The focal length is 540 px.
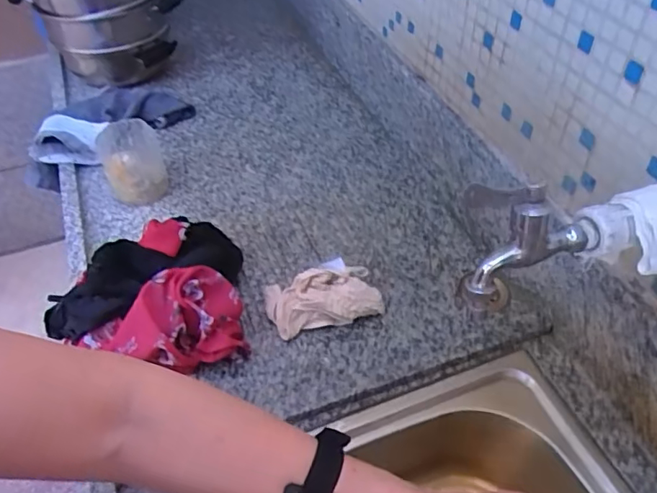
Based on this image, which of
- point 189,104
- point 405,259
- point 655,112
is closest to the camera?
point 655,112

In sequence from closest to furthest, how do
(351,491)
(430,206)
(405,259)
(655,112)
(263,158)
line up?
(351,491) → (655,112) → (405,259) → (430,206) → (263,158)

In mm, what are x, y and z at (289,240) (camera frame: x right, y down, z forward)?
(-61, -10, 856)

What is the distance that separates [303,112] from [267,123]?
0.08m

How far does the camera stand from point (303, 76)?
1.24 meters

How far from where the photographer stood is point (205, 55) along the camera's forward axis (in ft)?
4.28

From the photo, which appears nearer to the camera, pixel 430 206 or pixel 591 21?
pixel 591 21

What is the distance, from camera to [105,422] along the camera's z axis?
333 mm

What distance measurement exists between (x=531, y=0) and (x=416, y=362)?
44.9 centimetres

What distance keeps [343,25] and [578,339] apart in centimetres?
79.1

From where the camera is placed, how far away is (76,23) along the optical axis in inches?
41.16

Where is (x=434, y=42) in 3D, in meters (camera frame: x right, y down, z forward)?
(0.169, -0.324, 0.858)

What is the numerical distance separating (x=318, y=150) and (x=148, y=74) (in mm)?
445

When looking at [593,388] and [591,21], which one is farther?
[593,388]

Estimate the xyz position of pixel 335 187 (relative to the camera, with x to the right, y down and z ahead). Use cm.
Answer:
(1.2, -10.5, 95.6)

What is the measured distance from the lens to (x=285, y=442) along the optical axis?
14.49 inches

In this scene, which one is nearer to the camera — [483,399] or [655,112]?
[655,112]

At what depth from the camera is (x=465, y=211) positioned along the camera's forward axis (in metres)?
0.84

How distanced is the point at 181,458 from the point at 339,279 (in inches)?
16.19

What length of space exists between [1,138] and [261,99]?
3.026ft

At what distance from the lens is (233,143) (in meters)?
1.04

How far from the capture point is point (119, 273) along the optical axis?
2.339 feet

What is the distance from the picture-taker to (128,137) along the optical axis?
2.977 ft
